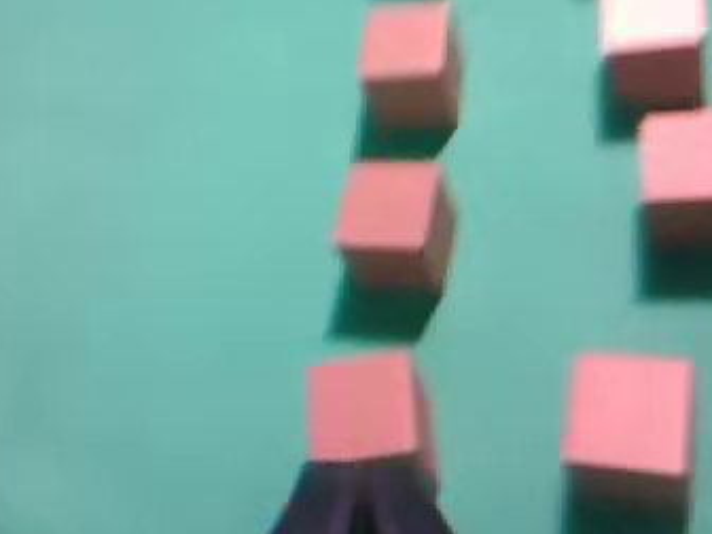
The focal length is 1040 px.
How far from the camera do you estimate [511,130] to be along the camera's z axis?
356mm

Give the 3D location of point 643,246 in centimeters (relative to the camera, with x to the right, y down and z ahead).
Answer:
(8.7, -0.6, 31.7)

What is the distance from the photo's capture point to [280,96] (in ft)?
1.293

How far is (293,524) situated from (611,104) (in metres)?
0.278

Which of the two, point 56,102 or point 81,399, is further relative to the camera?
point 56,102

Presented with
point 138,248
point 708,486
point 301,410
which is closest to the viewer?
point 708,486

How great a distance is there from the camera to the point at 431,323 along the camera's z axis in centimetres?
32.3

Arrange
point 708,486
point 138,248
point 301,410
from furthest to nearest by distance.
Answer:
1. point 138,248
2. point 301,410
3. point 708,486

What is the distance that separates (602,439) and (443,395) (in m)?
0.062

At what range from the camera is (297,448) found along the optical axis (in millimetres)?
313

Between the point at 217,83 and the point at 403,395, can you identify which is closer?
the point at 403,395

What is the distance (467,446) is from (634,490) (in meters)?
0.052

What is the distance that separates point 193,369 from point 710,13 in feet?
0.710

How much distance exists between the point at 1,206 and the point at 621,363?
0.807ft

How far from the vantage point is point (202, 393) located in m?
0.331

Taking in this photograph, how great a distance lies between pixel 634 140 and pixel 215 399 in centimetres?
15.9

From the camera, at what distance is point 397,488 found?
0.108m

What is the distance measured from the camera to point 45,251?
1.244 feet

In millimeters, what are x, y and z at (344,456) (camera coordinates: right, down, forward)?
(-3, 50, 276)

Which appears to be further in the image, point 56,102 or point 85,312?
point 56,102

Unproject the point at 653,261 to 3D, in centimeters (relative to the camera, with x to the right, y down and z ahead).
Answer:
(9.0, -0.2, 31.3)

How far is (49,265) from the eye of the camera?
0.375 meters

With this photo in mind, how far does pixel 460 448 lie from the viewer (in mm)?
300
